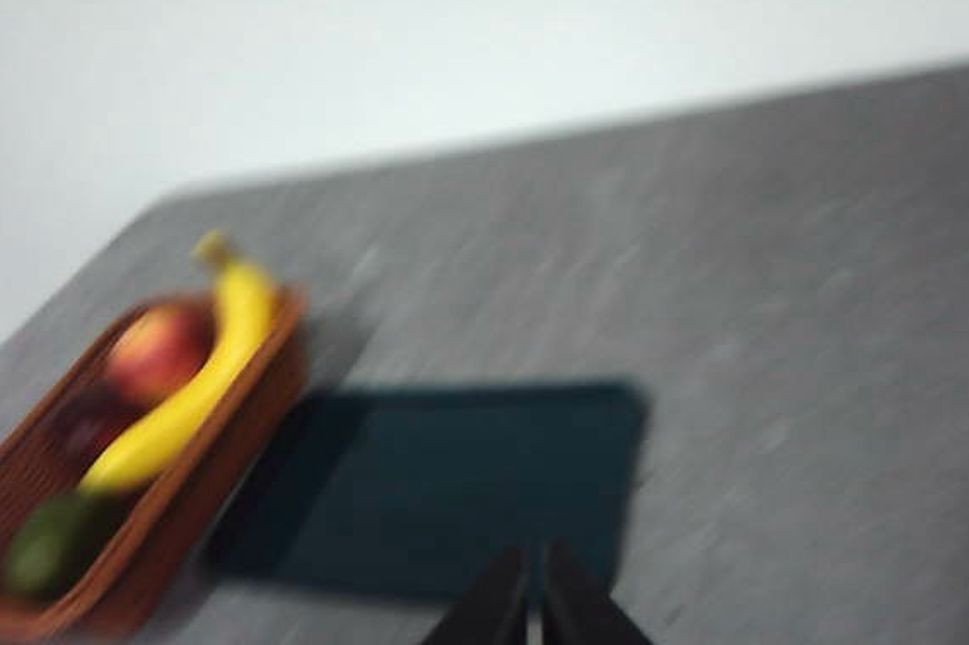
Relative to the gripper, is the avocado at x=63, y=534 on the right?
No.

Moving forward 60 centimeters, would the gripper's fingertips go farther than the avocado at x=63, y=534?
Yes.

